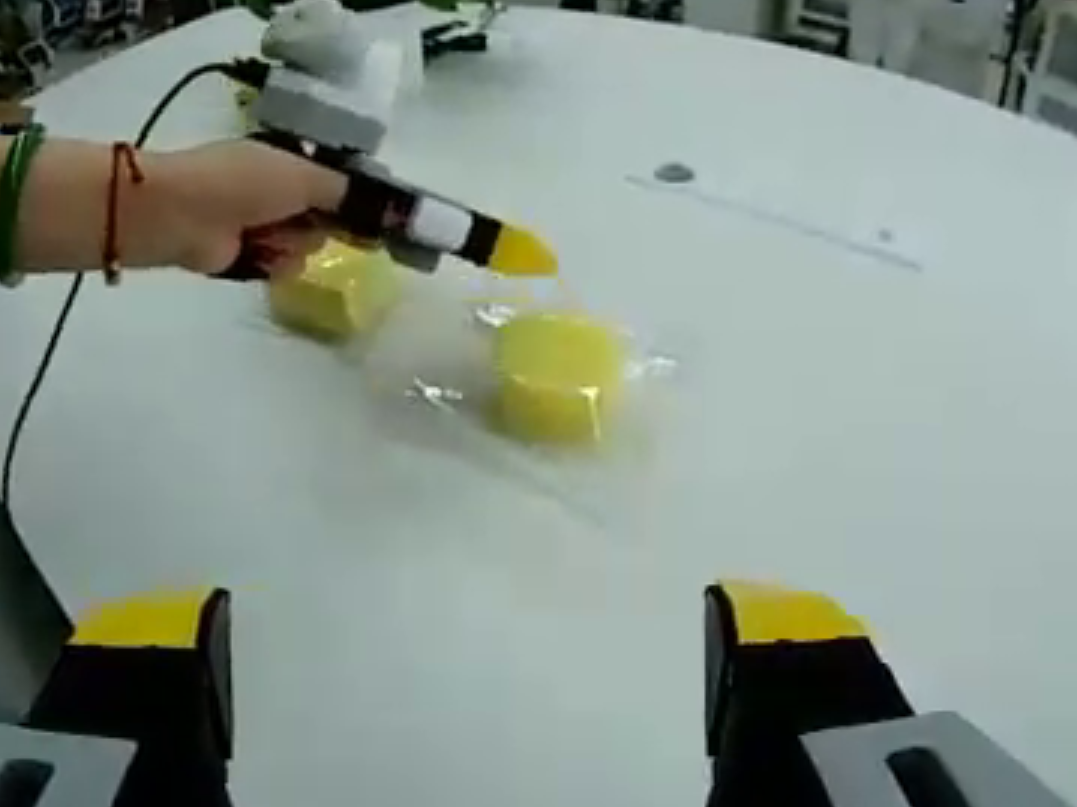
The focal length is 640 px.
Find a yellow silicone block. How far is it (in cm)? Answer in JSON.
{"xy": [559, 358], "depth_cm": 35.4}
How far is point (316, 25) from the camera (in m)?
0.28
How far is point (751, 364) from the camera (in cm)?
38.4
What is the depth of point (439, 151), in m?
0.68
